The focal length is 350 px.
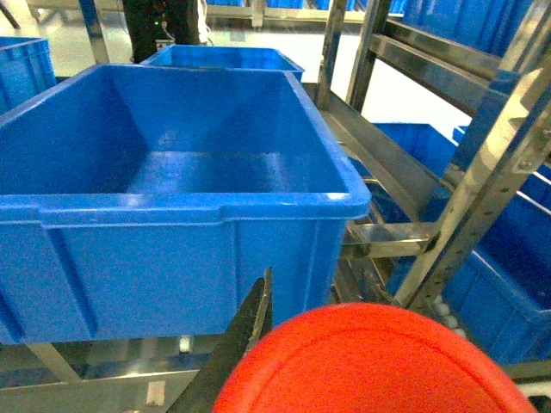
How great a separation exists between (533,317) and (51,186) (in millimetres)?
776

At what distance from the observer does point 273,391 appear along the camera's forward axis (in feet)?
0.208

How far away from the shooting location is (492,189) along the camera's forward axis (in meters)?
0.506

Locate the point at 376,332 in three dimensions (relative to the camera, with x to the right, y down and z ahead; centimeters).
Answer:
(2.2, 2.8, 8.1)

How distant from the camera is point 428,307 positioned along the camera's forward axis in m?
0.702

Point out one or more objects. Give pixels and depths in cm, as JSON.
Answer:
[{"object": "steel shelf", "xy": [482, 206], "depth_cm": 52.7}, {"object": "large deep blue container", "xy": [172, 164], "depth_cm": 66.2}]

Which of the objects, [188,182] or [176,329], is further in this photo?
[188,182]

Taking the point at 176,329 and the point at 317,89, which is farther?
the point at 317,89

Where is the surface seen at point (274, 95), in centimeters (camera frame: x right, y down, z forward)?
(-1.8, -22.7, 66.0)

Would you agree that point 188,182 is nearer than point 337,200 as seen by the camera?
No

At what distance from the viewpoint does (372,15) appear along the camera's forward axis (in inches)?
36.23

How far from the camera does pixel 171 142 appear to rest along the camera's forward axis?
68.8cm

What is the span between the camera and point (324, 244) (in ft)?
0.920

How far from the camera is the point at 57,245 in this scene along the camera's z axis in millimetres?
246

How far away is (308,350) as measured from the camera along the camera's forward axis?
69 millimetres

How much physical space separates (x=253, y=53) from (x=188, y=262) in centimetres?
90.6

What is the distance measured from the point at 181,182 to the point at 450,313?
2.212ft

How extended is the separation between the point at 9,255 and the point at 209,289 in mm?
147
